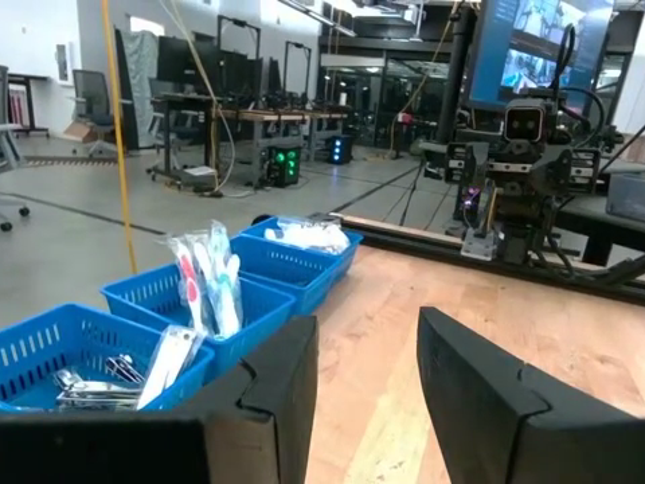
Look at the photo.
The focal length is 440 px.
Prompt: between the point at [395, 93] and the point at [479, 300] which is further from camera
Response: the point at [395, 93]

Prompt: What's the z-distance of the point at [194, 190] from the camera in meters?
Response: 4.56 m

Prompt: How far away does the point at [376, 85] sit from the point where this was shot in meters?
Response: 5.11 m

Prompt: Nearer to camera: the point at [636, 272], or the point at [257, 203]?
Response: the point at [636, 272]

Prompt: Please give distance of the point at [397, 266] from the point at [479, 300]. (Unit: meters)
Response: 0.15 m

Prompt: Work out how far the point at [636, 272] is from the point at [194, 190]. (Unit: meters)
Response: 4.36 m

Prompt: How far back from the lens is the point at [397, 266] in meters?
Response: 0.70 m

